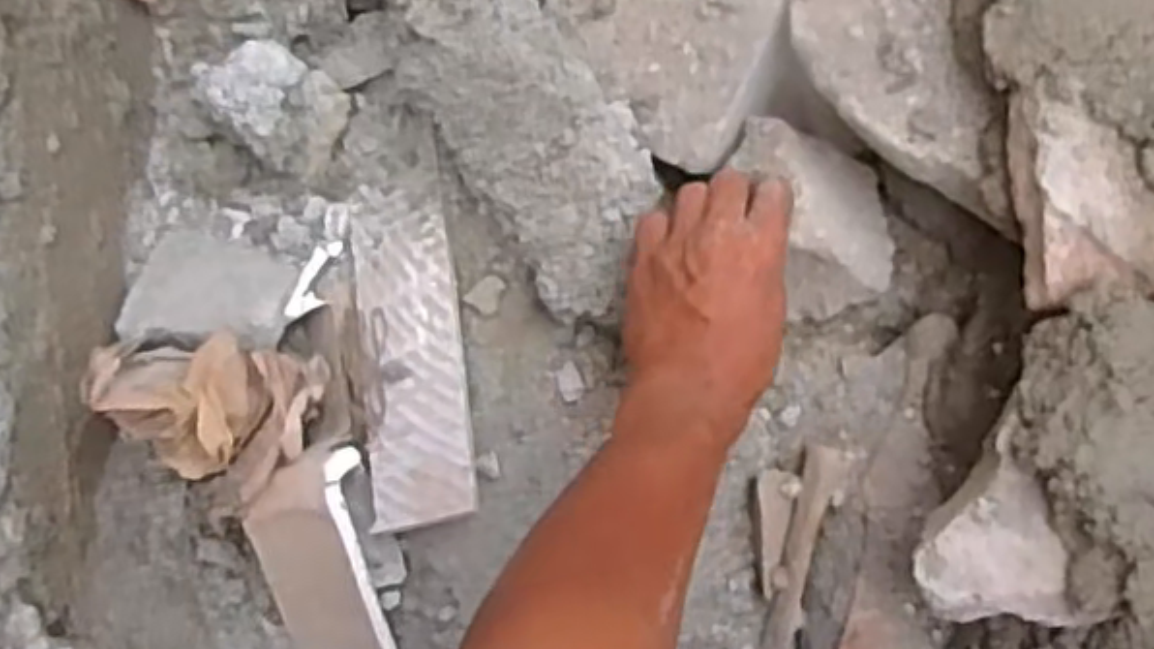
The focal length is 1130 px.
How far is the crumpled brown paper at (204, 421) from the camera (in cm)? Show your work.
Edges: (84, 399), (323, 399)
Physical span ≈ 12.1 cm
Span in pixels = 323 - 84 = 239 px
Distance from the camera = focal length × physical span / span in pixels = 1130 × 12.1 / 239 = 57.2 cm
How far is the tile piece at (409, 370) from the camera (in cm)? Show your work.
Edges: (400, 208), (425, 529)
Physical span ≈ 17.7 cm
Span in pixels = √((425 - 400)² + (529 - 208)²) = 322 px
Distance from the camera = focal length × physical span / span in pixels = 1130 × 17.7 / 322 = 62.1 cm
